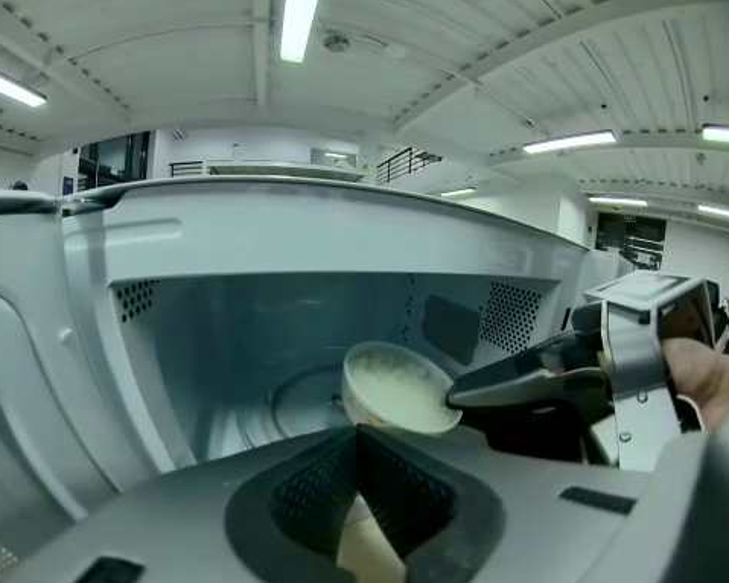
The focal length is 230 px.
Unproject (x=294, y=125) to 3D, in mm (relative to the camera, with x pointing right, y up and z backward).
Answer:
(-955, 2365, -2835)

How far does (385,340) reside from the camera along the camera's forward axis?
0.415 meters

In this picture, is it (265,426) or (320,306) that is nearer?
(265,426)

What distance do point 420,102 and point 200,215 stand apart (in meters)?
3.578

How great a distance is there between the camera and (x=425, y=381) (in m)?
0.182

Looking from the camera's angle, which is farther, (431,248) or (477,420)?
(477,420)

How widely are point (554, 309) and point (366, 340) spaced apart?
0.297m

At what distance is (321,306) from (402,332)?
0.151 m

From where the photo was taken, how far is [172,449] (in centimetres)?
8.4

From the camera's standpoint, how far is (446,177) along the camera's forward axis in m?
5.307

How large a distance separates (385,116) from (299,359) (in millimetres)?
3878

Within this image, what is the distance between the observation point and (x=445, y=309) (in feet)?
1.008

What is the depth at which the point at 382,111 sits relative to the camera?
293.2cm

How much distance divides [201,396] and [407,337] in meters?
0.318

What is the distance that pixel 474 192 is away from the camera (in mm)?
5268

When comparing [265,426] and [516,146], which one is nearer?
[265,426]

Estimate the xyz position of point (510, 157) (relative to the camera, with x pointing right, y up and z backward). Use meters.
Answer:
(2.604, 2.437, -3.502)

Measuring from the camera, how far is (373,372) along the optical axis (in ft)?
0.562

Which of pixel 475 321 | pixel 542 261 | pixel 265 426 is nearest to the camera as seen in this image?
pixel 542 261

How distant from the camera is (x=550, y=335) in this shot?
0.581ft

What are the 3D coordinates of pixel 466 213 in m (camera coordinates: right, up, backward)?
(0.050, 0.038, -0.106)

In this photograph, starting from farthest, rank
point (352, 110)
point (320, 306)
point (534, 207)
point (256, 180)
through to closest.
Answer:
point (534, 207) > point (352, 110) > point (320, 306) > point (256, 180)

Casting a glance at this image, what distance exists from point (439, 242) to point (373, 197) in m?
0.038
